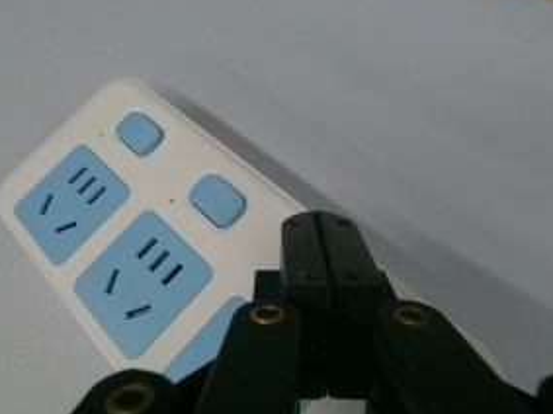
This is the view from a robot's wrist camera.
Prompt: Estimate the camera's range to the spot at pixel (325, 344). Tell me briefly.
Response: The depth is 7.7 cm.

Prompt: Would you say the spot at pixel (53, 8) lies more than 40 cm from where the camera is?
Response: no

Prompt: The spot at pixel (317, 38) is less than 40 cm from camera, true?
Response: yes

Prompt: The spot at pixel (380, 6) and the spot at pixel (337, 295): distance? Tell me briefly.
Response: Around 15.3 cm, point to point.

